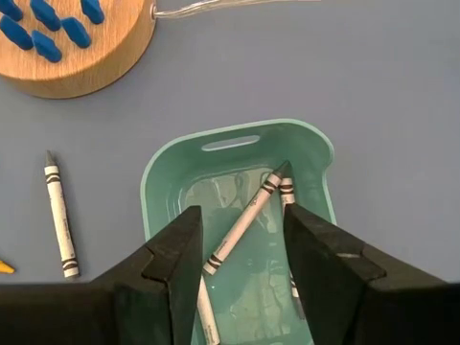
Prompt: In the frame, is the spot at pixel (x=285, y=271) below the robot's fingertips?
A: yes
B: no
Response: A

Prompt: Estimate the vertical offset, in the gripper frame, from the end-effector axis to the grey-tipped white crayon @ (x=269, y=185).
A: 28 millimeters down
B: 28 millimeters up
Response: A

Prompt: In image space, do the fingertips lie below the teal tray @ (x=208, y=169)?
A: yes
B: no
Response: A

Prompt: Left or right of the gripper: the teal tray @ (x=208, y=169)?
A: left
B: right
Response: A

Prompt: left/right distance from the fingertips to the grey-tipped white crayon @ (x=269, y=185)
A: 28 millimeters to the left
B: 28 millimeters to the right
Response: B

